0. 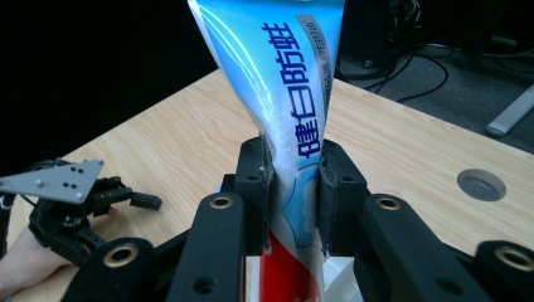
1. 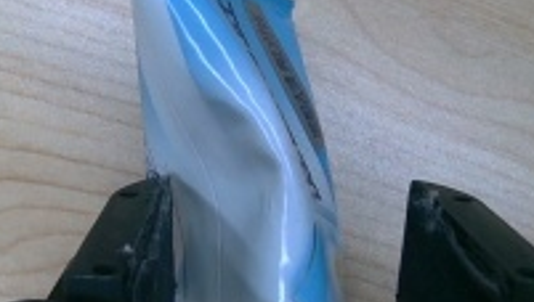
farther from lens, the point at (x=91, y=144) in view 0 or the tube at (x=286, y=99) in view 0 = The point at (x=91, y=144) in view 0
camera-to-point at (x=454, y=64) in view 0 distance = 61.0 inches
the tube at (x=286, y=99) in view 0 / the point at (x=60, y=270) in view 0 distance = 16.6 inches
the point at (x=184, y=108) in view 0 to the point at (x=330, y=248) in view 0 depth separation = 18.7 inches
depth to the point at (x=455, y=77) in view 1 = 5.5 inches
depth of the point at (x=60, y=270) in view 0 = 13.9 inches
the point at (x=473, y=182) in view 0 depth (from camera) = 13.8 inches
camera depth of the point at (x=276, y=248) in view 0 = 3.6 inches
